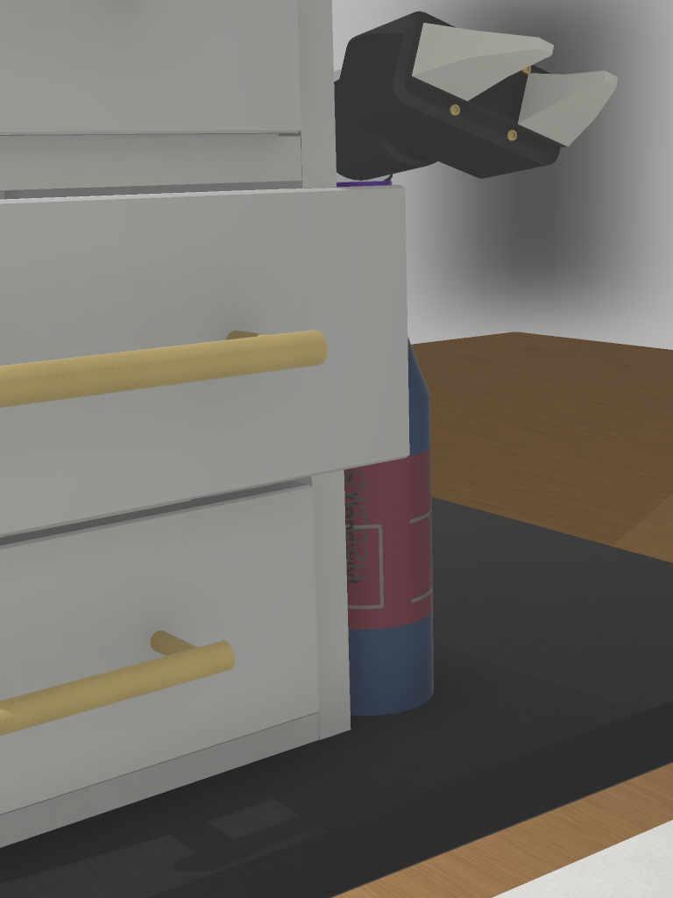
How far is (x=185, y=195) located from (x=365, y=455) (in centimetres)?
11.5

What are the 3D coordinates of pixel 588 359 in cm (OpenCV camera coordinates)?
(109.3, -38.6, 596.2)

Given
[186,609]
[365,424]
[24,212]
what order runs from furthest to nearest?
[186,609], [365,424], [24,212]

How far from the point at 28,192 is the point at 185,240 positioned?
33.0cm

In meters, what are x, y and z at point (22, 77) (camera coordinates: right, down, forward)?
(-0.102, -0.121, 0.447)

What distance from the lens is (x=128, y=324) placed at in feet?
1.367

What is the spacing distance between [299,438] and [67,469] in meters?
0.086

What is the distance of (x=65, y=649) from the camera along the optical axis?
0.487m

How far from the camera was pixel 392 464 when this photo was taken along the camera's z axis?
58.6 cm

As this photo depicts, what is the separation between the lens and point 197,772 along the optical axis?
54.6 cm

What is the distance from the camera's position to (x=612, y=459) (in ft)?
13.012

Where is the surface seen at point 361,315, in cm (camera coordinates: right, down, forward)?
(0.9, -4.6, 47.2)

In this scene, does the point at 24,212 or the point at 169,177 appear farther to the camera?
the point at 169,177

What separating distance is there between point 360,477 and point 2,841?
205mm

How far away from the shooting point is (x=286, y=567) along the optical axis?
543mm

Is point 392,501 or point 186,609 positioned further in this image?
point 392,501

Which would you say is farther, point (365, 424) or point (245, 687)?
point (245, 687)

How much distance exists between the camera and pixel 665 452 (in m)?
4.042

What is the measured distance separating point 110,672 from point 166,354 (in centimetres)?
13.2

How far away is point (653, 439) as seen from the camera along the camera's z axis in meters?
4.224

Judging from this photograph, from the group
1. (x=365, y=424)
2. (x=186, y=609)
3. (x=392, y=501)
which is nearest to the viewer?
(x=365, y=424)

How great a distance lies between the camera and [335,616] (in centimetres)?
57.8

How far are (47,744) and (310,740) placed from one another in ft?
0.429
